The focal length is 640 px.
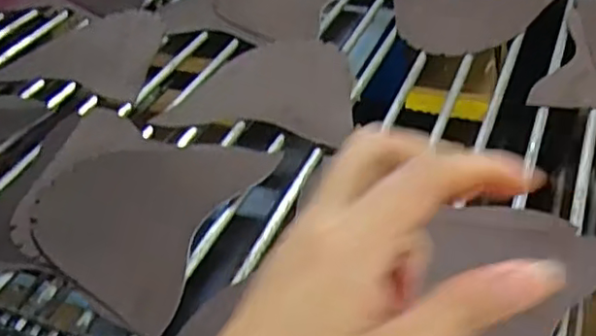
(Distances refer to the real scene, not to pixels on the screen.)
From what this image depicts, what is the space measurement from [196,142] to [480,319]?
614 millimetres

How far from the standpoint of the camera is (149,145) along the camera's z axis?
77.7cm

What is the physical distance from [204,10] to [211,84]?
0.209 metres

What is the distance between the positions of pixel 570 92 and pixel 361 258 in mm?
673

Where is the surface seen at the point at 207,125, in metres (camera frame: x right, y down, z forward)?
(-0.115, -0.054, 0.805)

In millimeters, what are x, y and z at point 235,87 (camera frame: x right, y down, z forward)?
(-86, -109, 867)

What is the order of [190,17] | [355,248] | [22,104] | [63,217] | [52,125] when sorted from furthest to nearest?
[190,17] → [22,104] → [52,125] → [63,217] → [355,248]

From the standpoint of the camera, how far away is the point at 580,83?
2.591ft

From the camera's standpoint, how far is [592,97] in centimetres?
76.5

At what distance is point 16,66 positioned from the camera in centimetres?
97.2

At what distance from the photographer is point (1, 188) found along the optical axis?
28.87 inches

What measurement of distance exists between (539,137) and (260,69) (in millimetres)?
381

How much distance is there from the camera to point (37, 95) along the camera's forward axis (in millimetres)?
917

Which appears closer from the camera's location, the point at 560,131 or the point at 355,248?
the point at 355,248

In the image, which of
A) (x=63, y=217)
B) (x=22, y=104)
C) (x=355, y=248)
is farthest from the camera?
(x=22, y=104)

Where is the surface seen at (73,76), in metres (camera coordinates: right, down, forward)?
(-0.328, -0.134, 0.928)

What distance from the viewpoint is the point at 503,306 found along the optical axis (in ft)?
0.659

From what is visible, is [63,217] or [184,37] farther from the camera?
[184,37]

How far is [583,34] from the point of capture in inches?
34.86

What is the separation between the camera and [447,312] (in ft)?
0.646

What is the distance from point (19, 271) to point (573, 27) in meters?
0.781

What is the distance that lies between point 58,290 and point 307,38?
1.665 feet

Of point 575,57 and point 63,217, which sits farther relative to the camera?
point 575,57
